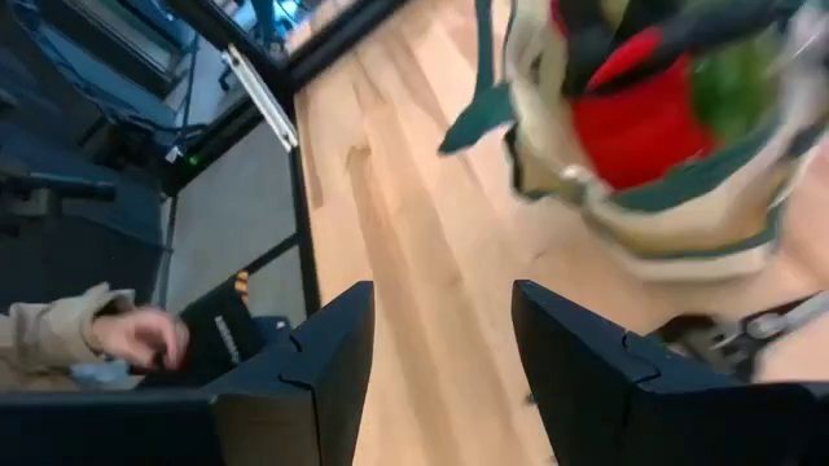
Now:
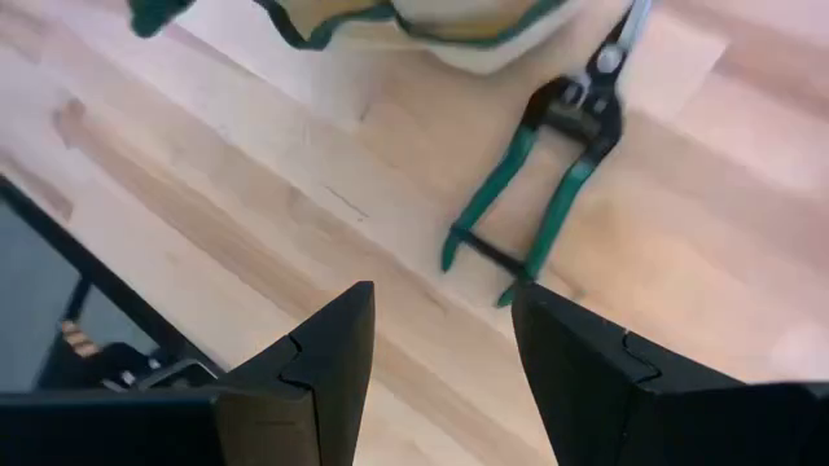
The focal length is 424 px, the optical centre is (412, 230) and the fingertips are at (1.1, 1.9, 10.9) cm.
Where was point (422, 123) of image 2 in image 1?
[576, 286]
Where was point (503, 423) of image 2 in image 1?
out of view
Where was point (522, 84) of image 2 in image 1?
[670, 303]
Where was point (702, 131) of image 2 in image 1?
out of view
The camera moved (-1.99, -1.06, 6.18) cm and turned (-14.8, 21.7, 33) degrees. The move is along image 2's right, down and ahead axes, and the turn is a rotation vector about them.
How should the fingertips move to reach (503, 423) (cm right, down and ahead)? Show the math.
Match in image 1: out of view, so can't triangulate
Estimated depth: about 23.8 cm
Right of the camera: about 5.2 cm
Down from the camera: about 11.0 cm
Offset = (right, down, depth) - fingertips = (5.2, 11.0, 23.8) - (1.1, 1.9, 10.9) = (4.1, 9.1, 12.9) cm
Is that point where the fingertips would close? no
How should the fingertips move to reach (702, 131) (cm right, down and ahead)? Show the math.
Match in image 1: out of view, so can't triangulate
Estimated depth: about 19.8 cm
Right of the camera: about 13.8 cm
Down from the camera: about -4.7 cm
Offset = (right, down, depth) - fingertips = (13.8, -4.7, 19.8) - (1.1, 1.9, 10.9) = (12.7, -6.6, 8.9) cm
Is that point where the fingertips would close? no
